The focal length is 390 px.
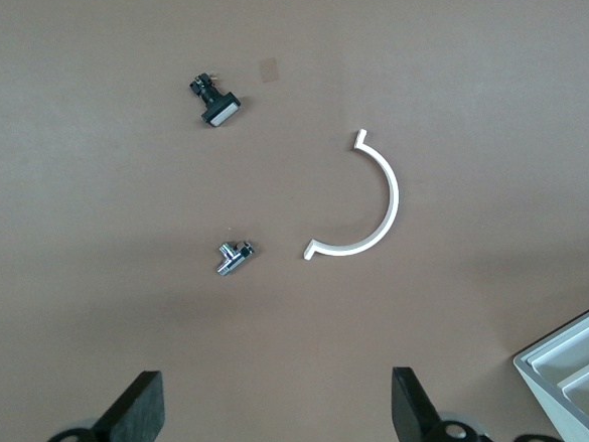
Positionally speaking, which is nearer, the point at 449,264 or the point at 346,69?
the point at 346,69

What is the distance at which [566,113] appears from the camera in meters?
0.535

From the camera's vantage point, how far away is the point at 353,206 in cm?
56.0

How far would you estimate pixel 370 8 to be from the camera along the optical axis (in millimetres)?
519

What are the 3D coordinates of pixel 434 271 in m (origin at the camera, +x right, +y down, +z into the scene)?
(0.208, 0.075, 0.573)

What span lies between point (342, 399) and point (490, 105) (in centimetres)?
49.0

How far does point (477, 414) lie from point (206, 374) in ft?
1.435

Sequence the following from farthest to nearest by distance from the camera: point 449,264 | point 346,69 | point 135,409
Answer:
point 449,264 → point 346,69 → point 135,409

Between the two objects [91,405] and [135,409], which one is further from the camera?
[91,405]

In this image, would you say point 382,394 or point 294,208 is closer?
point 294,208

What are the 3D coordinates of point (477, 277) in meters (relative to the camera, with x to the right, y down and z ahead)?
(0.274, 0.084, 0.573)

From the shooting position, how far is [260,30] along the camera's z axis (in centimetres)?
52.5

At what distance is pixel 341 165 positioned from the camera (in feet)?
1.809

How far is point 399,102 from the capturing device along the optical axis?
0.537 metres

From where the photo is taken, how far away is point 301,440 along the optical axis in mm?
621

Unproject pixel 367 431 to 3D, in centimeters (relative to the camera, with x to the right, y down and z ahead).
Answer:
(11.9, 34.1, 61.6)

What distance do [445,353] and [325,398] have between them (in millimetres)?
200

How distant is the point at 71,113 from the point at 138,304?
0.940 feet

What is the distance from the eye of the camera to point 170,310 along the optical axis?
1.931ft

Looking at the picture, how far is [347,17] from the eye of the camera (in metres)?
0.521

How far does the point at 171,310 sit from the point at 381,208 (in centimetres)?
34.6

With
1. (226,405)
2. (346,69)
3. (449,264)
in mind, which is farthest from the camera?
(226,405)

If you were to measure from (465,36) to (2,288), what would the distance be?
0.755 meters
